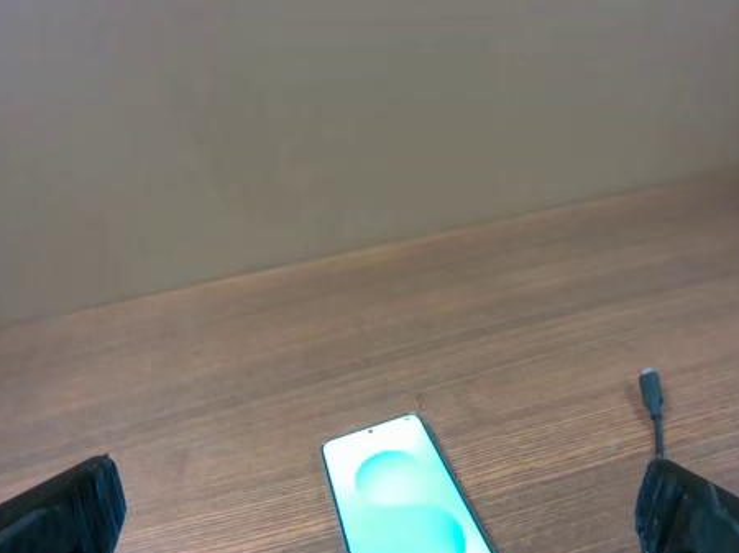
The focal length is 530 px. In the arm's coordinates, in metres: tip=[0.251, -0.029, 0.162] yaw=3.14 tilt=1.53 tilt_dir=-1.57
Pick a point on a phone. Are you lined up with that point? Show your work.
Phone: at (414, 539)
Spot straight below the gripper: below the image
Gap right in the image ≈ -0.010 m
Gap up in the image ≈ 0.115 m
Image right, in the arm's axes = (cos(yaw), sin(yaw)) = (cos(3.14), sin(3.14)) = (-1.000, 0.002)
Image up, in the arm's axes = (-sin(yaw), cos(yaw)) = (-0.002, -1.000)
Move = gap right × image right + gap up × image up = -0.010 × (-1.000, 0.002) + 0.115 × (-0.002, -1.000) = (0.010, -0.115) m
Goal = tip + move = (0.251, -0.029) + (0.010, -0.115) = (0.261, -0.144) m
Distance to move = √(0.010² + (-0.115)²) = 0.115 m
Lined up (within 0.02 m)? 0.115 ≥ 0.02, so no
